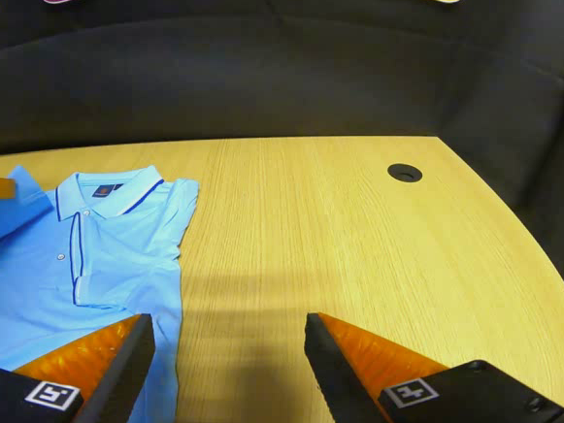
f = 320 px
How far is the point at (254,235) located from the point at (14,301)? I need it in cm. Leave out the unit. 28.3
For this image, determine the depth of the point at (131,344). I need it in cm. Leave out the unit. 10.7
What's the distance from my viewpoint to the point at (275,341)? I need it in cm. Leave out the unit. 23.2
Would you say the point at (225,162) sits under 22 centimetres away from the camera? no
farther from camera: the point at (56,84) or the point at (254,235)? point at (56,84)
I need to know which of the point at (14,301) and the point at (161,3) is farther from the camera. point at (161,3)
